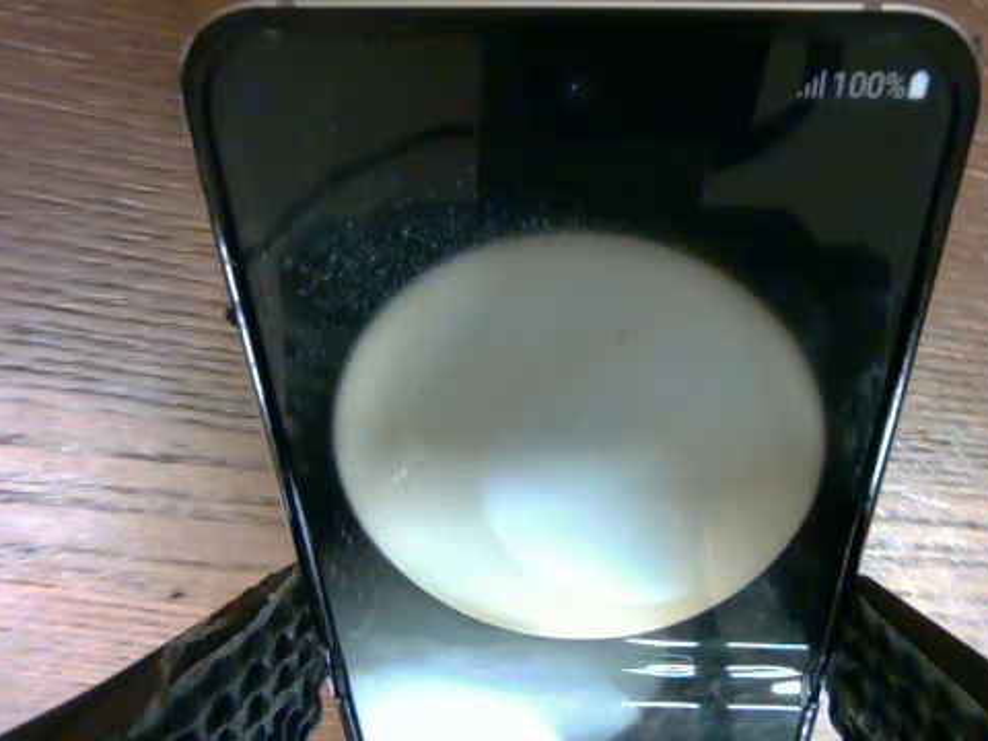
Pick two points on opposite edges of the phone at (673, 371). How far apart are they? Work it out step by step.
Real size ≈ 7.2 cm
Edges: (252, 371), (908, 371)
Size in pixels = 908 - 252 = 656 px
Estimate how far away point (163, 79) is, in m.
0.08
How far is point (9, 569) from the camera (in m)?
0.11
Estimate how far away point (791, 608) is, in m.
0.09
